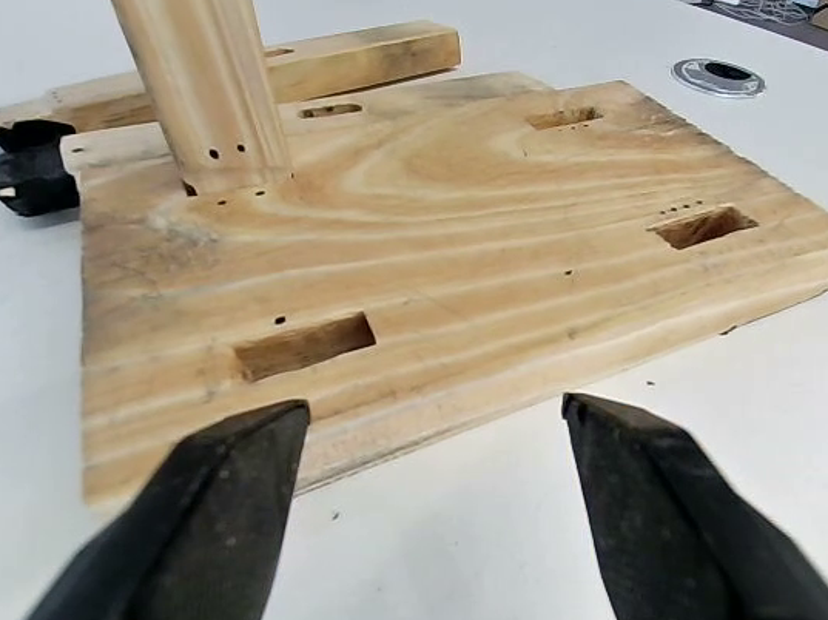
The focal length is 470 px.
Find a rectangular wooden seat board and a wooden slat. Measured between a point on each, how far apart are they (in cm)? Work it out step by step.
Rectangular wooden seat board: pixel (452, 266), depth: about 15.8 cm
Wooden slat: pixel (326, 65), depth: about 26.6 cm
Difference across the image: about 15.3 cm
Depth difference = 26.6 - 15.8 = 10.8 cm
Total distance = sqrt(difference across the image^2 + depth difference^2) = sqrt(15.3^2 + 10.8^2) = 18.7 cm
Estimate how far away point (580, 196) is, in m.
0.190
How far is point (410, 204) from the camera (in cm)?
17.9
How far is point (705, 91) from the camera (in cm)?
32.7
